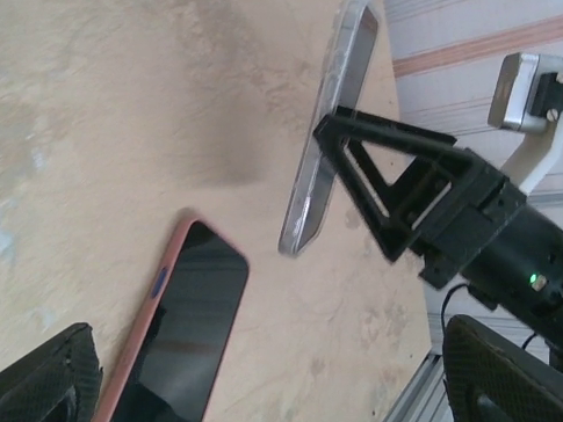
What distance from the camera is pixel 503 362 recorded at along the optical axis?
76 mm

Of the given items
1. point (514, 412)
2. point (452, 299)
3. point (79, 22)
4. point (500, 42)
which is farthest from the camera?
point (452, 299)

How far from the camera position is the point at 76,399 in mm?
88

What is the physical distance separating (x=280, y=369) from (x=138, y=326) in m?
0.160

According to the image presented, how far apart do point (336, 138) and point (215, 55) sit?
0.491ft

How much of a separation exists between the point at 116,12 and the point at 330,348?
13.72 inches

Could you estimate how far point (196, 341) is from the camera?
290 mm

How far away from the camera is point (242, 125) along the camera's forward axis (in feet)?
1.172

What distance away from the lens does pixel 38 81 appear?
22.2 cm

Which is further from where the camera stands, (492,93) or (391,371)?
(492,93)

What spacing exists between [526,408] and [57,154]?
22.8cm

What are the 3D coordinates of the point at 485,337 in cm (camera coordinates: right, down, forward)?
(3.6, 2.3, 8.3)

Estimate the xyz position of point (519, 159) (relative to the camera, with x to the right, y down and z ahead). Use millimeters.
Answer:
(126, -27, 242)

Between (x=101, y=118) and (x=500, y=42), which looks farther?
(x=500, y=42)

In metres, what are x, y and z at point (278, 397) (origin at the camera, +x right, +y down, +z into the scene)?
(-0.003, 0.151, 0.375)

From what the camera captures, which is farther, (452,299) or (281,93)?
(452,299)

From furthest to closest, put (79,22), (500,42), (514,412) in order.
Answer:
1. (500,42)
2. (79,22)
3. (514,412)

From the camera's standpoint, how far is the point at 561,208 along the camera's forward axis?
63.7 cm

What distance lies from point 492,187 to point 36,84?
0.228 meters

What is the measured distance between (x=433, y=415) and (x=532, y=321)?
1.652ft

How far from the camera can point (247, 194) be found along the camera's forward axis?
1.175 ft

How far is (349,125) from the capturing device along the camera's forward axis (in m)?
0.232

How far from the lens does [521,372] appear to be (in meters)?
0.072
